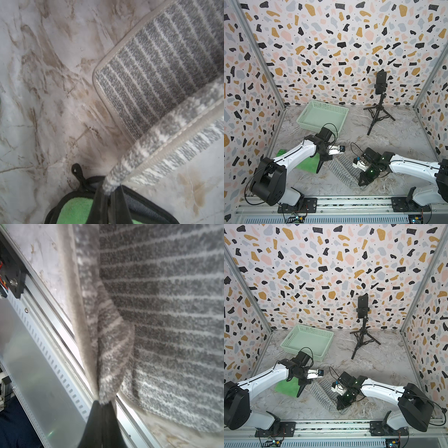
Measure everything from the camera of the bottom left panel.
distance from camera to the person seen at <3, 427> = 71.0 centimetres
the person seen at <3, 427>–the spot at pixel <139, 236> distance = 108.6 centimetres
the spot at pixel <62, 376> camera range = 24.1 centimetres
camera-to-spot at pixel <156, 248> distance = 10.1 centimetres
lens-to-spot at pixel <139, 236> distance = 10.4 centimetres
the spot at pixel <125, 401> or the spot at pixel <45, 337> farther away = The spot at pixel <45, 337>
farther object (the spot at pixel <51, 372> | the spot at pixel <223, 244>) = The spot at pixel <51, 372>
